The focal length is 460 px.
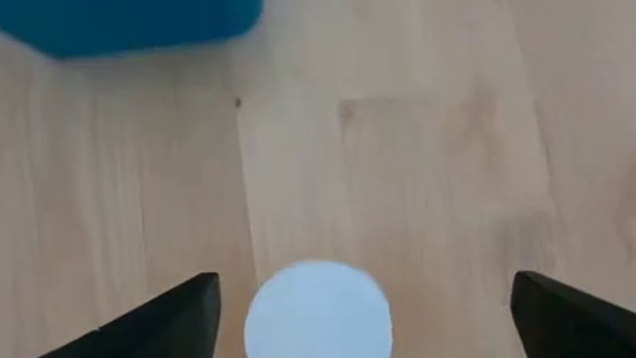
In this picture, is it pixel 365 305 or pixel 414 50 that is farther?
pixel 414 50

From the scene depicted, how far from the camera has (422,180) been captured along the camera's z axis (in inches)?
8.32

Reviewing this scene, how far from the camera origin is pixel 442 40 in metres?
0.225

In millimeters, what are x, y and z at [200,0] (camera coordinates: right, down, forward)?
(-46, -69, 184)

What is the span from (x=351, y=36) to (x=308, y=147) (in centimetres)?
5.8

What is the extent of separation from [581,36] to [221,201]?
0.623ft

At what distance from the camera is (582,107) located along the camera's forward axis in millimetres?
220

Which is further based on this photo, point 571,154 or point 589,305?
point 571,154

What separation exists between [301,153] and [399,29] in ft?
0.253

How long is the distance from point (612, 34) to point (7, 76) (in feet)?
0.944

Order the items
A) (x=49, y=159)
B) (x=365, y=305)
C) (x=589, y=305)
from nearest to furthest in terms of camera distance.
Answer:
(x=589, y=305) < (x=365, y=305) < (x=49, y=159)

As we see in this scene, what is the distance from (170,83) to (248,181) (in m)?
0.059

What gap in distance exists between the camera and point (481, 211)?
0.209 meters

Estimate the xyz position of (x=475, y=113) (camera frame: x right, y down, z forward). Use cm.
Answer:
(7.4, -3.0, 21.8)

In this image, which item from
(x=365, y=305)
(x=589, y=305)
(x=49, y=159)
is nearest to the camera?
(x=589, y=305)

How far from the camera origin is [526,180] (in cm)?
21.3

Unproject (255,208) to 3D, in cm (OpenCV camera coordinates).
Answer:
(-2.8, 1.4, 20.7)

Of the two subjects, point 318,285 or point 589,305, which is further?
point 318,285

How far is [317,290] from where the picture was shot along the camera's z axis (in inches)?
5.39

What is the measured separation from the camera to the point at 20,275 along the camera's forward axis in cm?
19.8

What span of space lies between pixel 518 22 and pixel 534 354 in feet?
0.599

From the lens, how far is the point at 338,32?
224mm

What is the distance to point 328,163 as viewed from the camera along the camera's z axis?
0.211 metres
